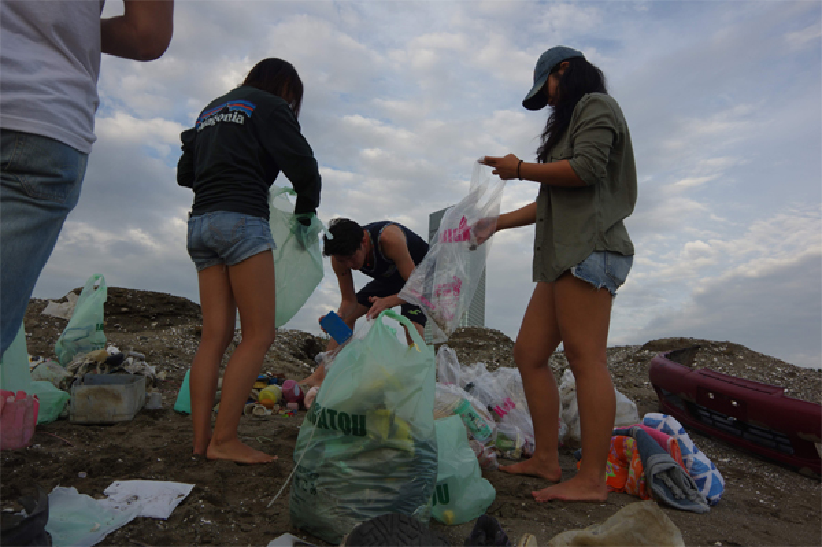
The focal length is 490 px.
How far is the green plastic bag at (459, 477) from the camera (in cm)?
161.6
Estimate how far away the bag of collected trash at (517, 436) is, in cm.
260.2
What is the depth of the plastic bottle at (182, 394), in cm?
293.0
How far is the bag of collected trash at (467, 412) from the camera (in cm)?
236.9
